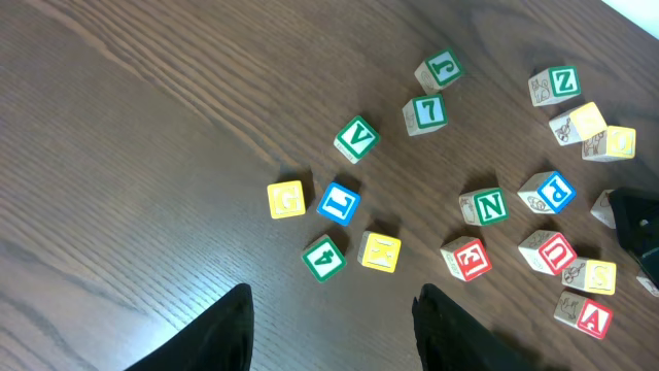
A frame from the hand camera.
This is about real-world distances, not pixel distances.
[INFO] the spot at pixel (560, 195) / the spot at pixel (113, 96) distance: 44 cm
[INFO] depth at the spot at pixel (113, 96): 32 cm
[INFO] the spot at pixel (528, 48) distance from the spot at pixel (532, 288): 25 cm
[INFO] distance camera to the spot at pixel (532, 288): 34 cm
[INFO] estimated depth of the spot at pixel (560, 195): 31 cm
[INFO] the spot at pixel (485, 182) distance from viewpoint: 34 cm
